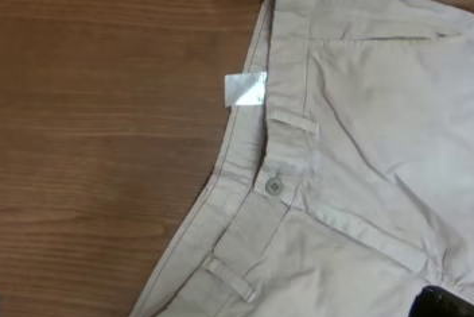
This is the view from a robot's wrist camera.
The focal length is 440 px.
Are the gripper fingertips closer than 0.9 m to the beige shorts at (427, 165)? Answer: yes
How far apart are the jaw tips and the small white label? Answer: 0.381 m
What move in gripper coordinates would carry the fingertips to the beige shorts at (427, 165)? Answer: right: 0.221 m, then down: 0.136 m, then forward: 0.314 m
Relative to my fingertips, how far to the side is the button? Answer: right: 0.068 m
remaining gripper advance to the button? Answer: 0.304 m
